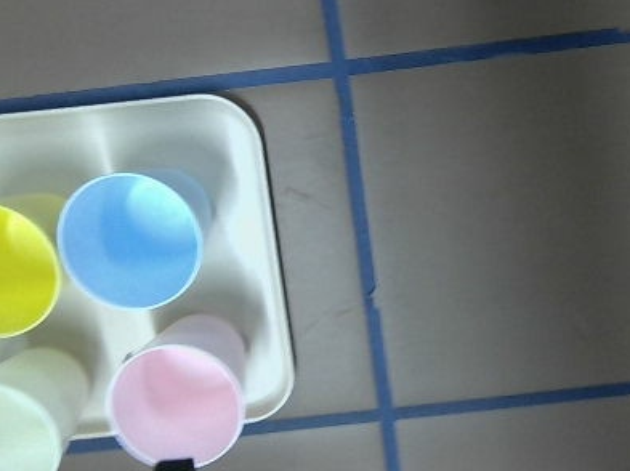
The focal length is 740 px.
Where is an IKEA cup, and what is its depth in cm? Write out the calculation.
Position in the image: (173, 402)
Edge pixels: (108, 390), (242, 390)
Size in the image = 242 - 108 = 134 px
Real size ≈ 7.4 cm
Depth = focal length · real size / size in the image = 740 · 7.4 / 134 = 40.9 cm
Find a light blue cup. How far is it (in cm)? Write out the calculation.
Position in the image: (130, 226)
Edge pixels: (134, 173), (134, 308)
Size in the image = 308 - 173 = 135 px
Real size ≈ 7.8 cm
Depth = focal length · real size / size in the image = 740 · 7.8 / 135 = 42.8 cm
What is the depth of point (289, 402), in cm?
49.5
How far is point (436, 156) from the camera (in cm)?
46.2
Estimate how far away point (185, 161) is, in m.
0.449
